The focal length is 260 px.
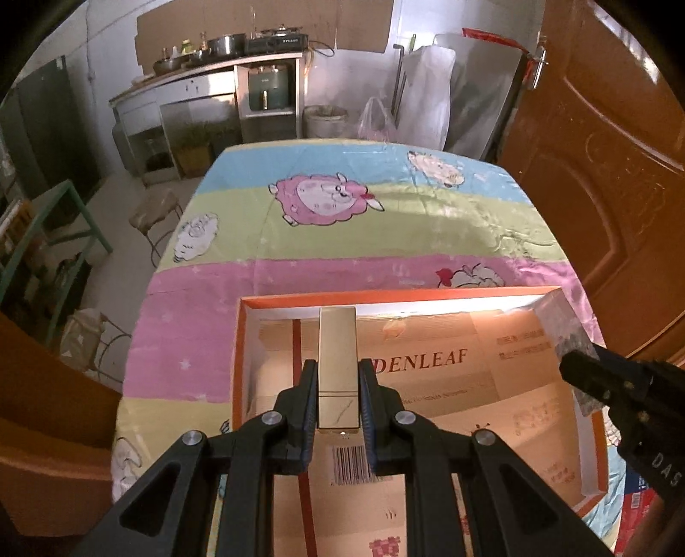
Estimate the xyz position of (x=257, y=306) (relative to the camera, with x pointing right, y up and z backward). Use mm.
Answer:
(-58, -5, -179)

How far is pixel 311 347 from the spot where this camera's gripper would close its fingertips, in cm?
6.1

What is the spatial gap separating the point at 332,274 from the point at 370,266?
35mm

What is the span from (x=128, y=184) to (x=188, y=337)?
7.183 feet

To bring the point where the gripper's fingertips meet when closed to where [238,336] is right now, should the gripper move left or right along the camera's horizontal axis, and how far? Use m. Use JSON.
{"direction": "left", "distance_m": 0.065}

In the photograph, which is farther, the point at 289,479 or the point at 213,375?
the point at 213,375

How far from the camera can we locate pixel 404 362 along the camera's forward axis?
0.19m

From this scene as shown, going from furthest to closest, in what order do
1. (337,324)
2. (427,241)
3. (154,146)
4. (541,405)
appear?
(154,146), (427,241), (541,405), (337,324)

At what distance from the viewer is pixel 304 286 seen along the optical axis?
0.727ft

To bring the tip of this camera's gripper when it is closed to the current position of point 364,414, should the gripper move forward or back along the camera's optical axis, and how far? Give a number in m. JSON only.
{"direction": "back", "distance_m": 0.039}

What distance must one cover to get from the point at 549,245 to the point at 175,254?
487mm

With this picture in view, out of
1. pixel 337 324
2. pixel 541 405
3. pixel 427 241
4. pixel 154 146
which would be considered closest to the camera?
pixel 337 324

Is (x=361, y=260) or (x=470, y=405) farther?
(x=361, y=260)

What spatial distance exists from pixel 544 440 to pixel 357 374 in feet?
0.64

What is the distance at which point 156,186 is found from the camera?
1.39 meters

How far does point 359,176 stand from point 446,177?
14.0 cm

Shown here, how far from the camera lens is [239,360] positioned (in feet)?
0.52

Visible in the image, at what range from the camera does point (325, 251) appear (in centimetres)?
24.5

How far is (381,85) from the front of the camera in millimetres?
1318

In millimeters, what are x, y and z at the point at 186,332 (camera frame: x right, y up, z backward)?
(-126, -27, -189)

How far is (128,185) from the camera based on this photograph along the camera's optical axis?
1.41 metres

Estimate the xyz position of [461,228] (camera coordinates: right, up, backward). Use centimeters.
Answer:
(14.4, 8.5, -27.9)

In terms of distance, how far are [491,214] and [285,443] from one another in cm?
36.5

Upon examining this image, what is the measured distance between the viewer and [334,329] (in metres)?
0.12

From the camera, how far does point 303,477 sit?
13.6cm

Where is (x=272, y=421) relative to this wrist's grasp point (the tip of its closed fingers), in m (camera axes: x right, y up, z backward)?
(-0.021, -0.004, 0.055)

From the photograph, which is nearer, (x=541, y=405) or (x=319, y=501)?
(x=319, y=501)
